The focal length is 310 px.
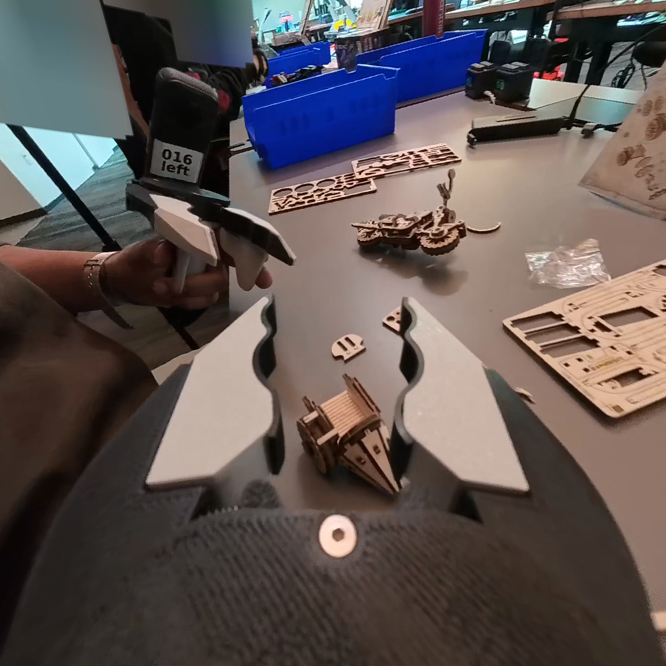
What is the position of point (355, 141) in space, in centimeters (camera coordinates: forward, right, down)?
(61.0, 4.7, -38.8)

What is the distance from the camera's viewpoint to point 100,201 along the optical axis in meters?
3.297

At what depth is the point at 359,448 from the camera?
0.164 meters

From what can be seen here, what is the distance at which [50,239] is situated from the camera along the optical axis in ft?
9.102

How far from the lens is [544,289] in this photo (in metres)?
0.253

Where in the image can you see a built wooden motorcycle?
[409,231]

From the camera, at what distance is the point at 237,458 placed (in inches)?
2.63

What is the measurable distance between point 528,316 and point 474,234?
0.134 m

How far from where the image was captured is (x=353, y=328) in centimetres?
26.6

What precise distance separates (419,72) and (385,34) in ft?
0.775

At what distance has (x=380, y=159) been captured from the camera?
1.719ft

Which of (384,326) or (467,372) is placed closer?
(467,372)

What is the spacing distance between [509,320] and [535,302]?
0.035m

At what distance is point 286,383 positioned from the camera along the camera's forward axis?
240 mm

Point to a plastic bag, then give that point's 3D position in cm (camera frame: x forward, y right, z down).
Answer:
(564,263), at (26.3, 20.3, -6.1)

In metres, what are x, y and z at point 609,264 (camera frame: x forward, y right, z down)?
(0.258, 0.239, -0.059)

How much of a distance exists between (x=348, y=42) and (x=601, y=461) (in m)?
1.248

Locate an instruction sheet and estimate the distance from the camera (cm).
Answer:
[663,136], 27.2 cm

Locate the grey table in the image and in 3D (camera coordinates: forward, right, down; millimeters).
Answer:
(584, 446), at (169, 140, 63)

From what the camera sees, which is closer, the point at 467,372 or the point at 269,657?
the point at 269,657

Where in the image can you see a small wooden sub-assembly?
(346, 433)

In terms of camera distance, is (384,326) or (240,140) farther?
(240,140)
